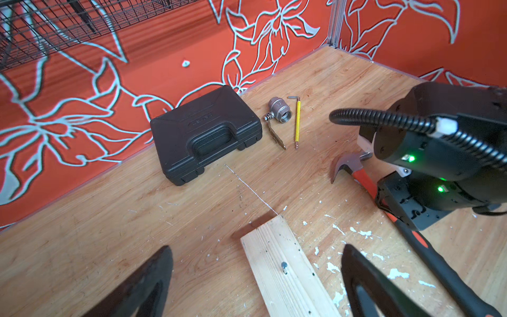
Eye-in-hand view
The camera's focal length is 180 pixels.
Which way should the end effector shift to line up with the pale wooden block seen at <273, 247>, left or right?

right

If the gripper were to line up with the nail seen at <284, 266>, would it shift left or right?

right

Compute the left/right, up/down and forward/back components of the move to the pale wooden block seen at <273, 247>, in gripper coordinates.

right: 2.7 cm; down: 15.6 cm; forward: 12.0 cm

